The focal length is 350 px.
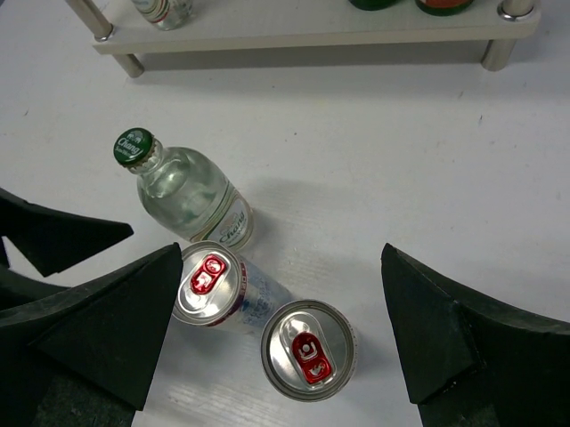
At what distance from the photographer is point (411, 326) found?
110 mm

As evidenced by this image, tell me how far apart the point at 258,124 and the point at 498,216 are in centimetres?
26.9

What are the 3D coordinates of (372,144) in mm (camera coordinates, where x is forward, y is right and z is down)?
(370, 85, -71)

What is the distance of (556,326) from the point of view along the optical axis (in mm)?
65

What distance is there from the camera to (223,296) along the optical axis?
207 mm

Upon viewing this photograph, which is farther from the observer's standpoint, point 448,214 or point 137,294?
point 448,214

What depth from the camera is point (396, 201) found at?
1.119 ft

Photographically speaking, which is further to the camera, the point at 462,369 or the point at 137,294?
the point at 137,294

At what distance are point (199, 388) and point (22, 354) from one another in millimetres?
289

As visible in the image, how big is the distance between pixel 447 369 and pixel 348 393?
0.24 metres

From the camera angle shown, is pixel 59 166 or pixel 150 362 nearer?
pixel 150 362

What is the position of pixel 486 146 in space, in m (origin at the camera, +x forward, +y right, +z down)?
(0.342, 0.191, -0.064)

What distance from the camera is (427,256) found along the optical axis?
31.6 centimetres

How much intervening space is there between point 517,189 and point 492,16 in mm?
161

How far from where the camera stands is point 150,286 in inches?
4.67

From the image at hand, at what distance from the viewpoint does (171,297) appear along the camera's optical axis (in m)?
0.14

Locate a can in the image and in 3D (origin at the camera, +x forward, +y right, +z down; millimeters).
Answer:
(208, 282), at (211, -50, 43)

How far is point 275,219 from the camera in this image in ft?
1.19
